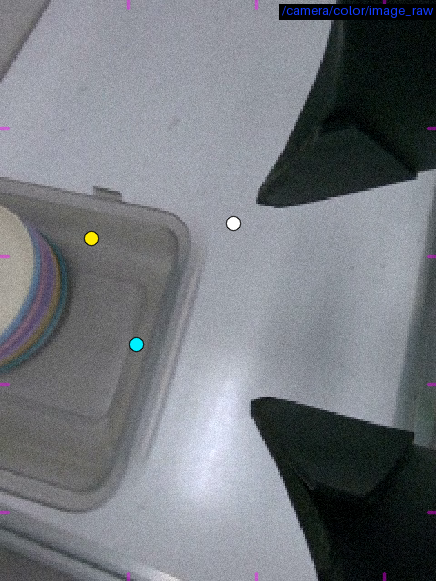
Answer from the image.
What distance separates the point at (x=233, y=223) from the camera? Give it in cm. 48.0
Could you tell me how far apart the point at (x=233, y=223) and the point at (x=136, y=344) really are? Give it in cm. 20.2
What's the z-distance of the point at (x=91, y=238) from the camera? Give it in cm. 48.4
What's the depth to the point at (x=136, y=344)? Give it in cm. 43.8
